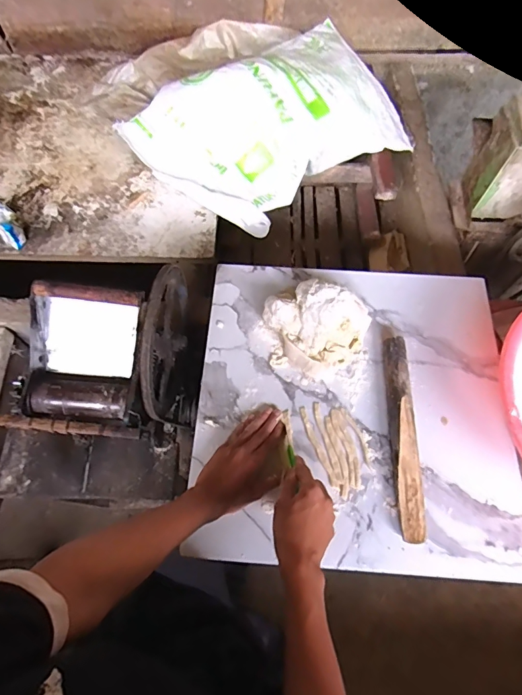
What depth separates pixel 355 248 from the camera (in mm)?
1271

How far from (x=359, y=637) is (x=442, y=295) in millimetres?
1115

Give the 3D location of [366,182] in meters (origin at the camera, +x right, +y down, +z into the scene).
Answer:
(0.313, -0.487, 1.238)

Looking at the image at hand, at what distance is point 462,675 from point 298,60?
70.17 inches

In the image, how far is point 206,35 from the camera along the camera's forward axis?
1.315 meters

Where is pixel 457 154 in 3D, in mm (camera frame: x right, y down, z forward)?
(798, -784, 1701)

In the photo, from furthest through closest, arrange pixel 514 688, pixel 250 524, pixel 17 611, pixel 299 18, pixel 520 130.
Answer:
1. pixel 299 18
2. pixel 514 688
3. pixel 520 130
4. pixel 250 524
5. pixel 17 611

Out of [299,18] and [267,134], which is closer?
[267,134]

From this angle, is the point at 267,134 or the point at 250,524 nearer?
the point at 250,524

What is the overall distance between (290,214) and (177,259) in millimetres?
447

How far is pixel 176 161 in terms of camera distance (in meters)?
1.044

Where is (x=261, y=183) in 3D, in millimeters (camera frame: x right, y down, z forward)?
(1, -420, 1070)

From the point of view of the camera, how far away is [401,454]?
2.006ft

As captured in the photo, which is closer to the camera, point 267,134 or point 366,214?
point 267,134

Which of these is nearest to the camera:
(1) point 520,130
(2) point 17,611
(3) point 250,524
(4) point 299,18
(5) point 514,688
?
(2) point 17,611

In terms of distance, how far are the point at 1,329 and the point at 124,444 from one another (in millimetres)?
420

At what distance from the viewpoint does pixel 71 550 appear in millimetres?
357

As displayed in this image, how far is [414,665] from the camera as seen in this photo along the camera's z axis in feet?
4.083

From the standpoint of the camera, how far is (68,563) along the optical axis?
0.346 m

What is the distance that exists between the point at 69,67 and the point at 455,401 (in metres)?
1.471

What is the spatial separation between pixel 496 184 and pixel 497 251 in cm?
17.5

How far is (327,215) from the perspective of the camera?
1.323 m

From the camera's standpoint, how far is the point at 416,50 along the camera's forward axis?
1447mm
